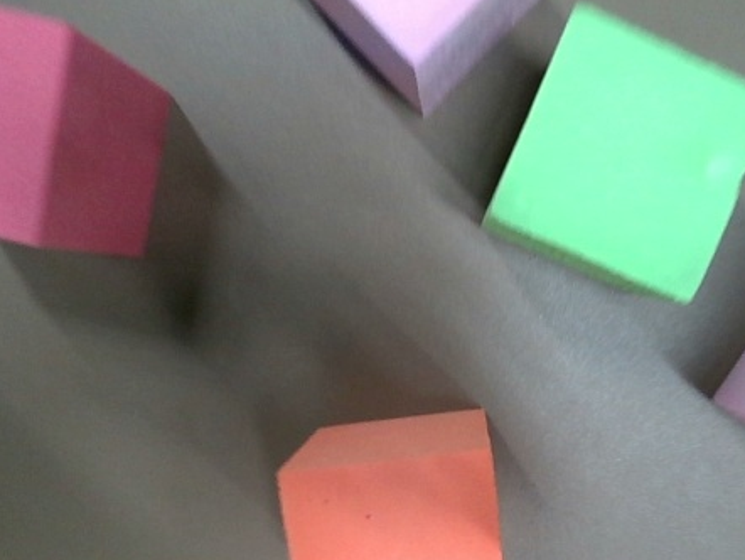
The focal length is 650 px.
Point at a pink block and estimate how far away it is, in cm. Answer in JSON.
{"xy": [34, 134], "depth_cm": 17.4}
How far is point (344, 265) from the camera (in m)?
0.234
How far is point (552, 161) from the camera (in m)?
0.169
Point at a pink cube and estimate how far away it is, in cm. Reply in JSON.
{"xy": [420, 16], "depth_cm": 16.7}
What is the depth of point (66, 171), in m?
0.184
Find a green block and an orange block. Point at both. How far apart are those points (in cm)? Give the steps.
Green block: pixel (641, 137), depth: about 16.7 cm
Orange block: pixel (386, 500), depth: about 18.0 cm
Difference across the image: about 11.7 cm
Depth difference = 18.0 - 16.7 = 1.3 cm
Straight-line distance = sqrt(difference across the image^2 + depth difference^2) = sqrt(11.7^2 + 1.3^2) = 11.8 cm
